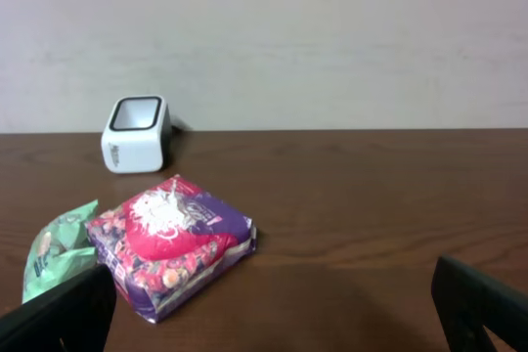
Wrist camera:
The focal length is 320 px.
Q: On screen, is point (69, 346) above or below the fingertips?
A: In the image, point (69, 346) is below the fingertips.
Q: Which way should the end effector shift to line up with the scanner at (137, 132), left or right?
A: Left, I think.
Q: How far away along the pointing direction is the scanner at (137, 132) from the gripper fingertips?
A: Roughly 36.2 centimeters ahead of the tips.
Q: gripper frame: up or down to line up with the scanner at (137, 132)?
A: Move down.
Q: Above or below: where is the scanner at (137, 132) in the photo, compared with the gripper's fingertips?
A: In the photo, the scanner at (137, 132) is above the gripper's fingertips.
